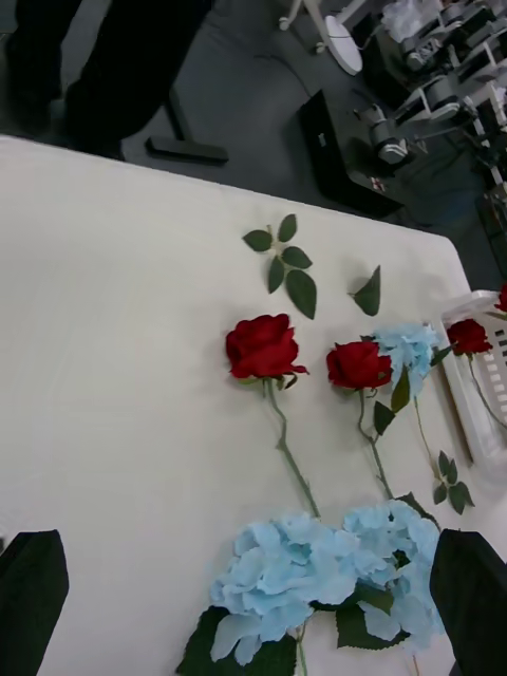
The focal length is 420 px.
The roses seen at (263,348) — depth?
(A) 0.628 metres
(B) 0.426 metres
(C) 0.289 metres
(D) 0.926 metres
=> (B)
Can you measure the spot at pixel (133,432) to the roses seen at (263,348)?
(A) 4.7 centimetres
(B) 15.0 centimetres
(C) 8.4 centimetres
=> (B)
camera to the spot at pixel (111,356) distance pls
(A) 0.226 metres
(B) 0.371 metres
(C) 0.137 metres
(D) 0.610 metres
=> (B)
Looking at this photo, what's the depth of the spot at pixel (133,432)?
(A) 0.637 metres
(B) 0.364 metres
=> (B)
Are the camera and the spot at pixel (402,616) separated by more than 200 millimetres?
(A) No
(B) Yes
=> (B)
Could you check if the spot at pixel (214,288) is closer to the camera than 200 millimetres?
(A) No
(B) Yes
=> (A)
